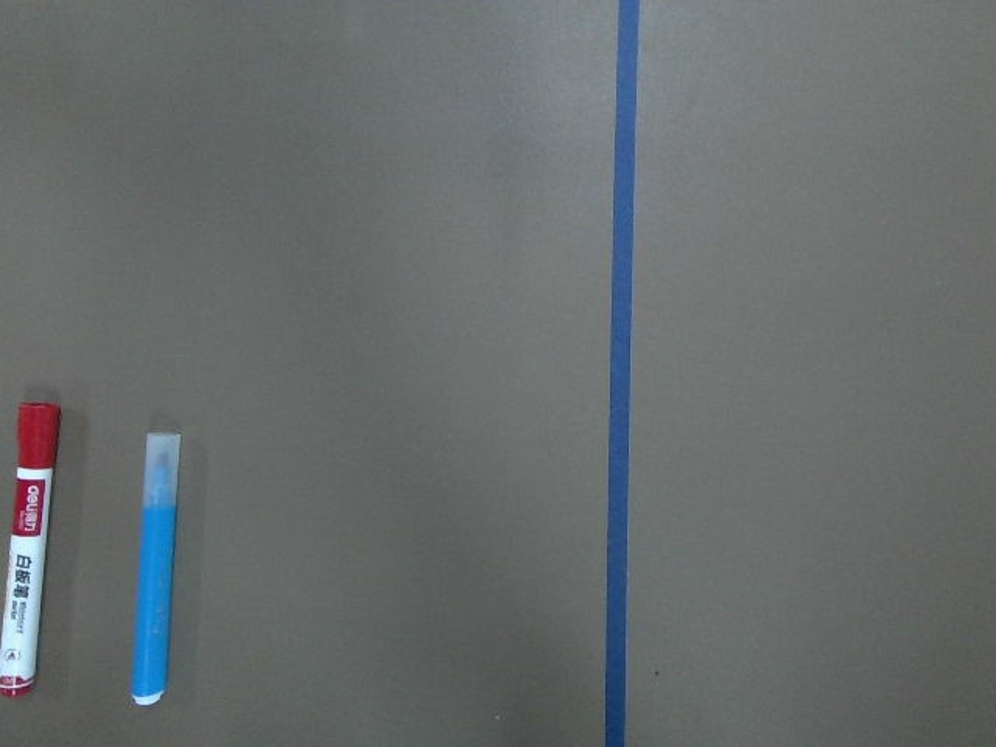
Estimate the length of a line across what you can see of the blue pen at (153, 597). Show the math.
Real span ≈ 13.3 cm
Edges: (148, 704), (162, 432)
Span in pixels = √((162 − 148)² + (704 − 432)²) = 272 px
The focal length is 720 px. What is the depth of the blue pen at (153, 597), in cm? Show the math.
Depth = focal length × real span ÷ span in pixels = 720 × 13.3 ÷ 272 = 35.2 cm
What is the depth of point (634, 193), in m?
0.358
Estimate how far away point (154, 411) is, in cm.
35.9
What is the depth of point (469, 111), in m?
0.356
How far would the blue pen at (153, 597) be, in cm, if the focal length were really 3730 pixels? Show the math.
Depth = focal length × real span ÷ span in pixels = 3730 × 13.3 ÷ 272 = 182.4 cm
